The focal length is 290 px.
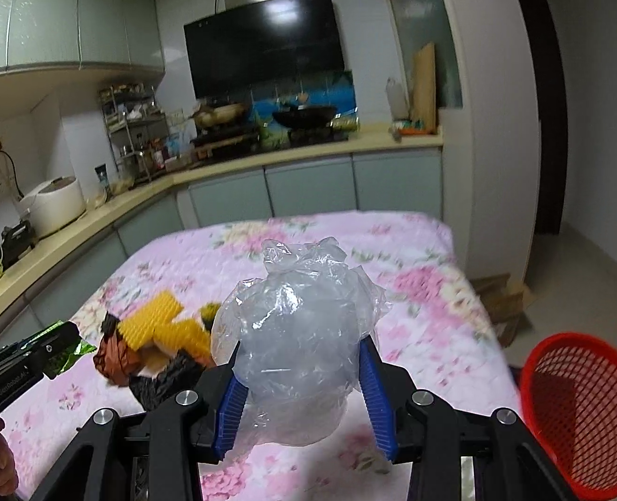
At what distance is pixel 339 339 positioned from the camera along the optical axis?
10.1cm

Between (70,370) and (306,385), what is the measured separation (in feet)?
1.300

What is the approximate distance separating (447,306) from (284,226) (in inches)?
14.31

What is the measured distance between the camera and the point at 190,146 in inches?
60.21

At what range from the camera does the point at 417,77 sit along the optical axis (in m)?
1.064

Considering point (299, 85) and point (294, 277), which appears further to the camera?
point (299, 85)

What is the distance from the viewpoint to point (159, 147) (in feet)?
4.638

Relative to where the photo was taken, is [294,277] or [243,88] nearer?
[294,277]

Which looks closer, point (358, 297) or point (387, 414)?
point (387, 414)

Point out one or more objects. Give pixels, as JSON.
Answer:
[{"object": "red mesh basket", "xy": [585, 416]}, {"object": "crumpled clear plastic bag", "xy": [299, 335]}]

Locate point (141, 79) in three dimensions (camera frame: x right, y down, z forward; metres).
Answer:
(-0.974, -1.038, 1.279)

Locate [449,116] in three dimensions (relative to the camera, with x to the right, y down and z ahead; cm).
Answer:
(52.1, -50.6, 90.0)

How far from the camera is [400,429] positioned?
0.203 feet

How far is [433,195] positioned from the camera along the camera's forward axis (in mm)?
1142

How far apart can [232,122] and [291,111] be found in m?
0.322

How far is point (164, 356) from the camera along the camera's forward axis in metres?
0.294

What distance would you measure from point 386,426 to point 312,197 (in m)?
1.157

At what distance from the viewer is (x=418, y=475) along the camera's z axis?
45 mm
